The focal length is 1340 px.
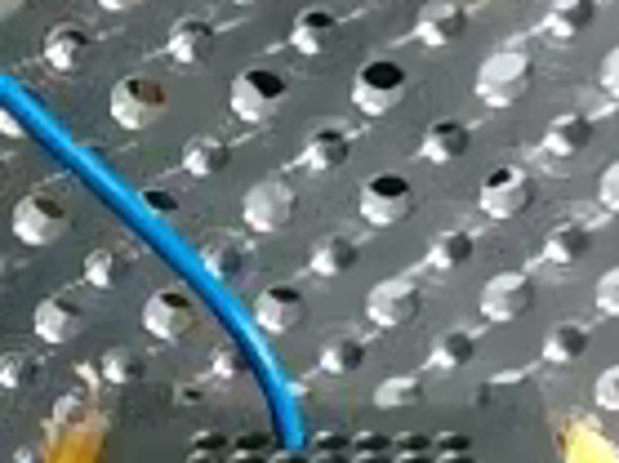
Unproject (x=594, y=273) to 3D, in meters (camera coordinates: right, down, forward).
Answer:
(0.050, 0.007, 0.233)

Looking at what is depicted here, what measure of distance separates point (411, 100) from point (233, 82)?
0.029m

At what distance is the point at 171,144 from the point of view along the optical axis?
225 millimetres

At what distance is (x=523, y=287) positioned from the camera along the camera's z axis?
9.21 inches

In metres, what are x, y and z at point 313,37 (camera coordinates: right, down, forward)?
(0.001, -0.031, 0.216)

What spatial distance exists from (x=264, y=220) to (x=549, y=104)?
5.2cm

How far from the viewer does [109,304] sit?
0.784 ft

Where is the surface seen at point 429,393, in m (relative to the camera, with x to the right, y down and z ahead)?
(0.022, 0.030, 0.244)

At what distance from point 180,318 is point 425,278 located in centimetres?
4.5

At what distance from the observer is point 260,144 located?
0.225 metres

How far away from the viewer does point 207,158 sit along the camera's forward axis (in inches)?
8.95

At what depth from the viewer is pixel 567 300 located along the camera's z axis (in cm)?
23.5

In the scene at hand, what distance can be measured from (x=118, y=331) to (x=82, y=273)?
0.042 ft

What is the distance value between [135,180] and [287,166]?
2.6cm

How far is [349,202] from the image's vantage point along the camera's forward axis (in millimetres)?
229

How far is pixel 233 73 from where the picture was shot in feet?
0.720

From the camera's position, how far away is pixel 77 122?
22.4cm
